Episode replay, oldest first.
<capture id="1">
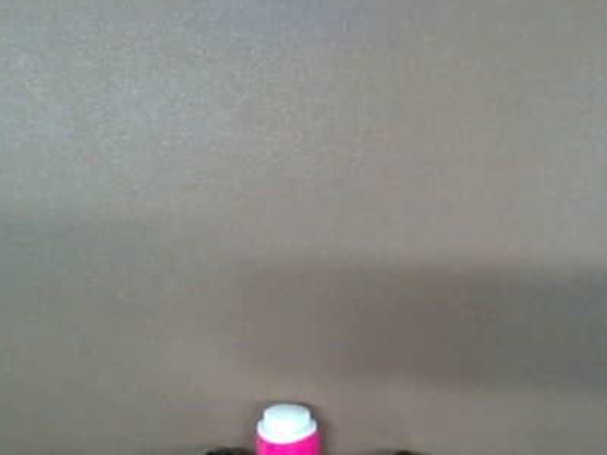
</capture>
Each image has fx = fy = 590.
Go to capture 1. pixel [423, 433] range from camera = 0.15 meters
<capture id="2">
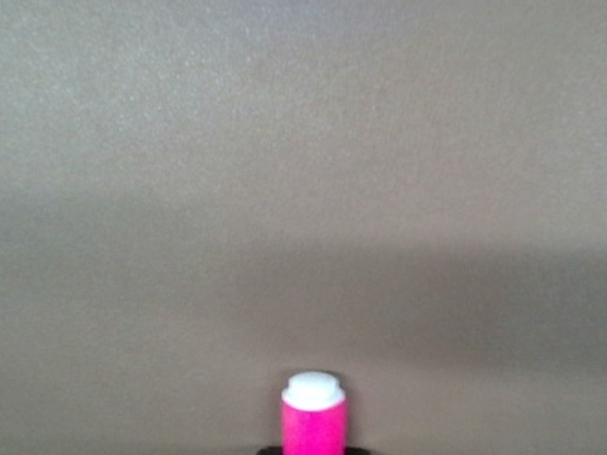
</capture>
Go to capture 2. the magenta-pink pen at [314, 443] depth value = 0.14 meters
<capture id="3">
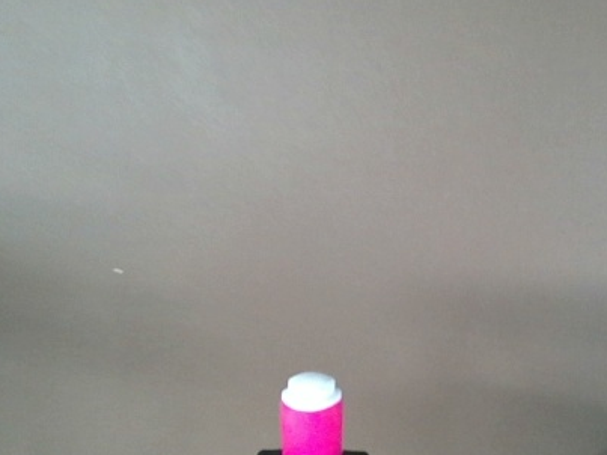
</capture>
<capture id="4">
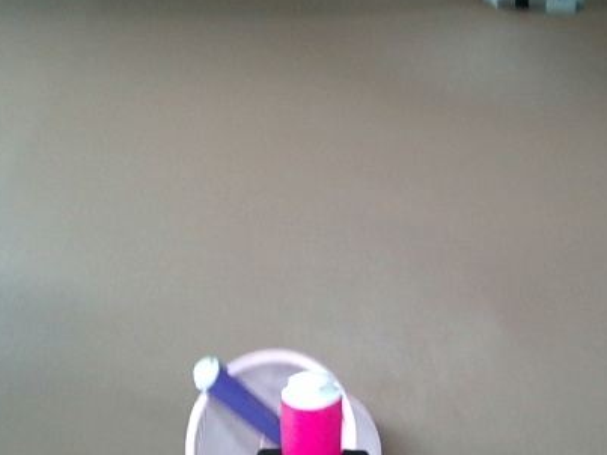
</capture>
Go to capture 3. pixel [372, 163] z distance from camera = 0.34 meters
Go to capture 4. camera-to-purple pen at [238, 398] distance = 0.30 meters
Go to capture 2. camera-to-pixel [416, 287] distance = 0.15 meters
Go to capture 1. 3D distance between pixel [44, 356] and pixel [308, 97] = 0.10 meters
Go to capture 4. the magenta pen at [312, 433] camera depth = 0.14 meters
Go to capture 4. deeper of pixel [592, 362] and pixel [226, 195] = pixel [226, 195]
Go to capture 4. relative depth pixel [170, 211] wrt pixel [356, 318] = 0.09 meters
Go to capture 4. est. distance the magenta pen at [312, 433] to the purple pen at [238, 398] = 0.17 meters
